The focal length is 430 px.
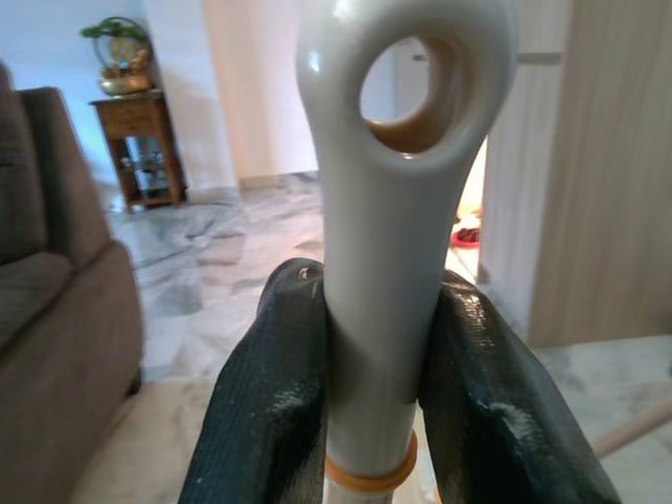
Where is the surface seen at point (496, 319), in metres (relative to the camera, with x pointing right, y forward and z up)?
(0.028, 0.076, -0.012)

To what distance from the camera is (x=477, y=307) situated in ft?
0.248

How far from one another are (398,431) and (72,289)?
92.0 centimetres

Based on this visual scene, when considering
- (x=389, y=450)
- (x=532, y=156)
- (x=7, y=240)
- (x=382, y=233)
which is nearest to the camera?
(x=382, y=233)

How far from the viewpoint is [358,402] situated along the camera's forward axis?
8.1 cm

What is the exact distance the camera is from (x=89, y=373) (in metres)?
0.852

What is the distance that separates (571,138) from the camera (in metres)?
0.920

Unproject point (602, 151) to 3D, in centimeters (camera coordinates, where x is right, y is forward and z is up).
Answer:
(57.8, 93.3, 21.8)

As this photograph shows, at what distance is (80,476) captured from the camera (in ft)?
3.049

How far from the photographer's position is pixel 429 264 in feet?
0.226

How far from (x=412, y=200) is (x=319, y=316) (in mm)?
24

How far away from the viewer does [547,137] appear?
0.949 meters

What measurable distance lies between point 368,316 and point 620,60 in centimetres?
105.9

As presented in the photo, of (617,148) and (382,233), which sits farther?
(617,148)

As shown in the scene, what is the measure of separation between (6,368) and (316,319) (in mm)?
900

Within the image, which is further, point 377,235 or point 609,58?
point 609,58

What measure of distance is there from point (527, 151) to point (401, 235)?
1.113 meters

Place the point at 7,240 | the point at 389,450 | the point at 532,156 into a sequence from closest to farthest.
the point at 389,450 < the point at 7,240 < the point at 532,156

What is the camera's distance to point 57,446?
78.5 centimetres

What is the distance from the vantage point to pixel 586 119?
2.977ft

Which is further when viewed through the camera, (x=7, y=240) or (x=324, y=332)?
(x=7, y=240)

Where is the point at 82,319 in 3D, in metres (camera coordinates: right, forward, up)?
(-0.511, 0.841, -0.137)

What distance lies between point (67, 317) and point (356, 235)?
923 millimetres
